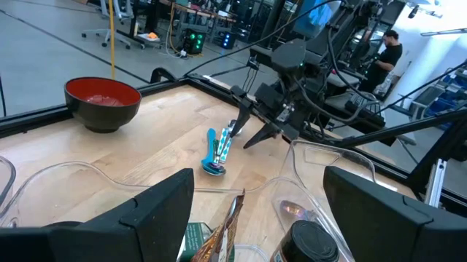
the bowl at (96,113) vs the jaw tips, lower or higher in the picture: higher
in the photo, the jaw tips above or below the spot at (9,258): above
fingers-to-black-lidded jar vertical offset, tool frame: down by 0.10 m
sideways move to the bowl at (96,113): left by 0.22 m
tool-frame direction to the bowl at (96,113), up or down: down
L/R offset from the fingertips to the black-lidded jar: right by 0.05 m
